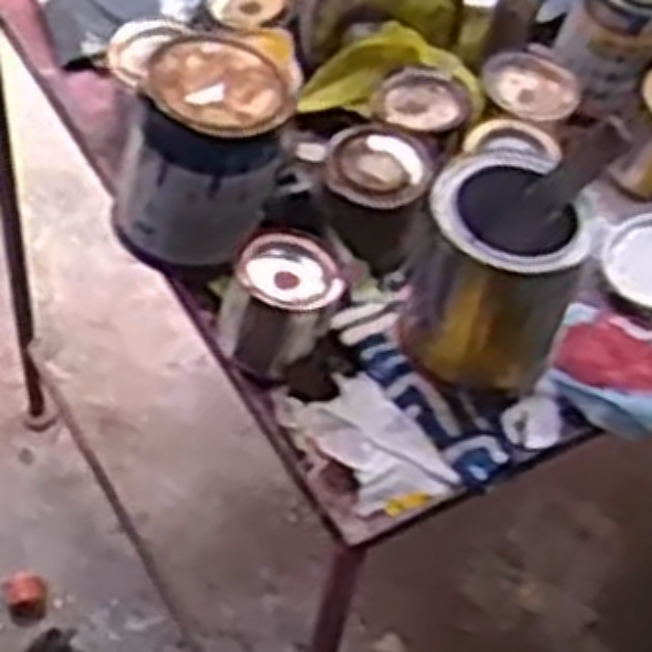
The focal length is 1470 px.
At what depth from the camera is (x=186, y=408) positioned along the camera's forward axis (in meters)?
1.746

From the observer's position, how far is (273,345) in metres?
0.977

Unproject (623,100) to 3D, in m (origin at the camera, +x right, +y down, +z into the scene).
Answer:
(0.221, -0.168, 1.126)

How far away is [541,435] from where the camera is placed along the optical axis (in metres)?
0.993

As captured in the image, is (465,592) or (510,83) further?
(465,592)

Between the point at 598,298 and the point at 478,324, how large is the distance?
146 mm

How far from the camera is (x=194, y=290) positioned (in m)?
1.029

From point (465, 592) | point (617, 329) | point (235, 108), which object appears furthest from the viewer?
point (465, 592)

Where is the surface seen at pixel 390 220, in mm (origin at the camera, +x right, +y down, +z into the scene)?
(44, -73, 1023)

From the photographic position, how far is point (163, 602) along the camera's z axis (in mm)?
1562

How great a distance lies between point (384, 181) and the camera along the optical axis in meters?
1.020

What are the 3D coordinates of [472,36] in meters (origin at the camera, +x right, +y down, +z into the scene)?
(0.109, -0.218, 1.127)

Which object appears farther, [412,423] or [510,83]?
[510,83]

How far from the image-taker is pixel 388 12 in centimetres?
111.6

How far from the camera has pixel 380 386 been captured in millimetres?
997

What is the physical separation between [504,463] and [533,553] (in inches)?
29.77

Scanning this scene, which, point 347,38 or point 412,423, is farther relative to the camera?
point 347,38

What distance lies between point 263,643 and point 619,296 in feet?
2.247

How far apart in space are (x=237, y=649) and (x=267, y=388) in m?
0.660

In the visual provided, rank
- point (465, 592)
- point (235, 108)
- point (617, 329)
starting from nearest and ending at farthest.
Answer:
point (235, 108)
point (617, 329)
point (465, 592)

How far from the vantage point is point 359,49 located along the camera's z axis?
1099 millimetres

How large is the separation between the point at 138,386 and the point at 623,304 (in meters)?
0.823

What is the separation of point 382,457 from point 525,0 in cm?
38.6
